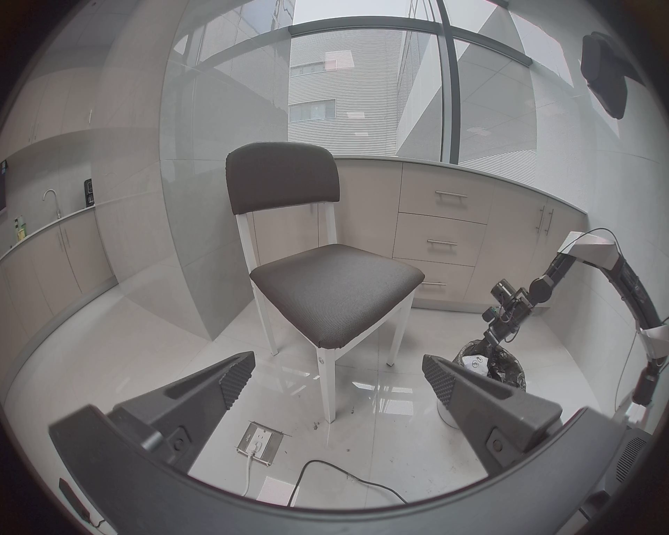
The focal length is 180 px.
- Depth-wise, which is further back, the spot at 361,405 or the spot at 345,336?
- The spot at 361,405.
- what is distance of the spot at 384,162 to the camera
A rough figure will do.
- 687 mm.
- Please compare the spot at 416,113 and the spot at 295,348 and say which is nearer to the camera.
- The spot at 295,348.
